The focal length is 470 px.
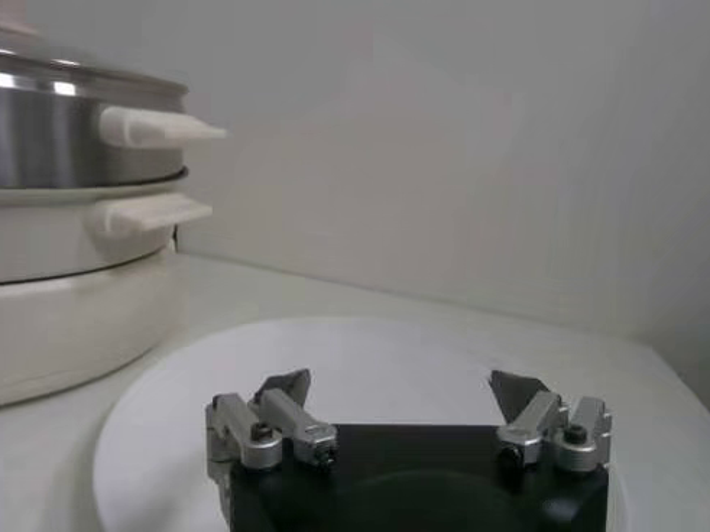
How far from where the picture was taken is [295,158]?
0.60 metres

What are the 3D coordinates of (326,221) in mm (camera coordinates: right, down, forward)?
(-36, -57, 615)

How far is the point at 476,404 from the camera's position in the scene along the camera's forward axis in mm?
385

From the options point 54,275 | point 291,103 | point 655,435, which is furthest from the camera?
point 291,103

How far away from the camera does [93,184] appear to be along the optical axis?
30.6cm

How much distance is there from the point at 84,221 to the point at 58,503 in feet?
0.54

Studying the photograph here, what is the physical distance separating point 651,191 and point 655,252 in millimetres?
71

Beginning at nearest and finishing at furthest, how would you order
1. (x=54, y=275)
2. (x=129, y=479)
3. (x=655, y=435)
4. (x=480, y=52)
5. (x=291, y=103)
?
(x=129, y=479) → (x=54, y=275) → (x=655, y=435) → (x=480, y=52) → (x=291, y=103)

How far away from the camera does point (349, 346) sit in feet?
1.41

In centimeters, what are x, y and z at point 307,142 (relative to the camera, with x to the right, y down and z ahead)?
(-5.9, -15.4, 59.7)

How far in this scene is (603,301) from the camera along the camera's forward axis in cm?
55.5

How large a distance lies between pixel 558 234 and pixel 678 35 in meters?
0.23

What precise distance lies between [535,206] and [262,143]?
34.7cm

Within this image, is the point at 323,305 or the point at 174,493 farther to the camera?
the point at 323,305

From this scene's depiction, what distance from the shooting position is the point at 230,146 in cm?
62.2

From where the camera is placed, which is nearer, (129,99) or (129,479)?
(129,479)

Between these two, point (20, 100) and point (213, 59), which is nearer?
point (20, 100)

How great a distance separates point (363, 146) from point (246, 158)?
0.16 meters

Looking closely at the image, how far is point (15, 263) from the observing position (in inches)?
11.56

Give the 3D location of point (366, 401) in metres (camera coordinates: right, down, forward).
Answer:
(0.010, 0.106, 0.372)

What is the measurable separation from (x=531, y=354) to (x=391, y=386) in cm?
18.5

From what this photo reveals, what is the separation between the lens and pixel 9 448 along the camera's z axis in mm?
290

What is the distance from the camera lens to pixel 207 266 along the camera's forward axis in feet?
2.09
